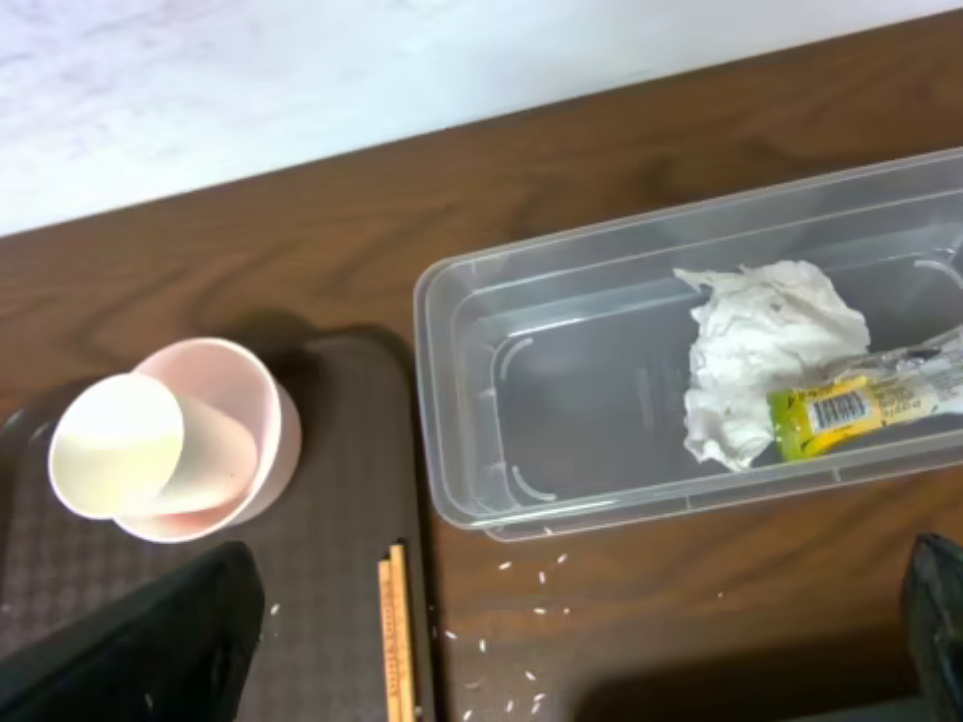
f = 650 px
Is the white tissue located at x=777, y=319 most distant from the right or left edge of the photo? left
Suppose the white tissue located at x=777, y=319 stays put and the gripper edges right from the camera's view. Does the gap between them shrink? yes
